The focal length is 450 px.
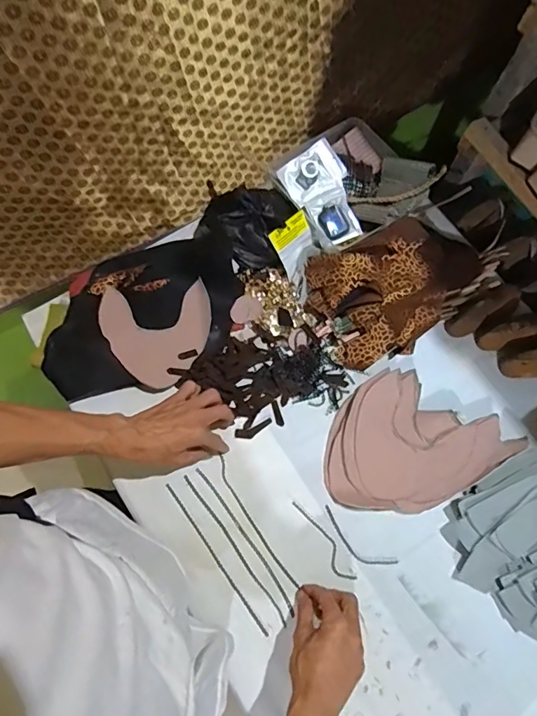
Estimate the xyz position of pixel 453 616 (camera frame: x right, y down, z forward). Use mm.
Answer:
(245, 342, 600)

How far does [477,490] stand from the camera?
0.624 metres

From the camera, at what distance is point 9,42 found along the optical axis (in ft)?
1.603

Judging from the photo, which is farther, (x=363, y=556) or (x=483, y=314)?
(x=483, y=314)

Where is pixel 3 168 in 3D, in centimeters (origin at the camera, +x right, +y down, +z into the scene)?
(-35.7, -25.5, 61.2)

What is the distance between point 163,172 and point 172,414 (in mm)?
431

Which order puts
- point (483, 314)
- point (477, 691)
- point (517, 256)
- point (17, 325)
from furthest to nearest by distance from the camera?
1. point (17, 325)
2. point (517, 256)
3. point (483, 314)
4. point (477, 691)

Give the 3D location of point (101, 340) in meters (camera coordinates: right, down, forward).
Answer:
(-0.247, -0.025, 0.671)

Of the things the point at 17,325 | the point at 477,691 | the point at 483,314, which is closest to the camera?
the point at 477,691

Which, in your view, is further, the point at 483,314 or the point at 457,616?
the point at 483,314

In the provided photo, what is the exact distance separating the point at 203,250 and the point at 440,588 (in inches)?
23.52

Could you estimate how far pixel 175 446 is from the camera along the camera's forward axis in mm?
564

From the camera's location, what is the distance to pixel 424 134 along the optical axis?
3.565ft

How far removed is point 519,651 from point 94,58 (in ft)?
2.988

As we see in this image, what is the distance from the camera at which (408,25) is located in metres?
0.748

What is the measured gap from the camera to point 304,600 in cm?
58.2

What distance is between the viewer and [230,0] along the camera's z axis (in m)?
0.569

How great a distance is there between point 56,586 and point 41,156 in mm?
555

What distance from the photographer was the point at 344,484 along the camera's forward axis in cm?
65.1

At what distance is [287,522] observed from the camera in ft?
2.100

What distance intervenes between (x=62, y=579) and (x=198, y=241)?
527mm

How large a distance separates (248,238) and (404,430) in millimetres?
365
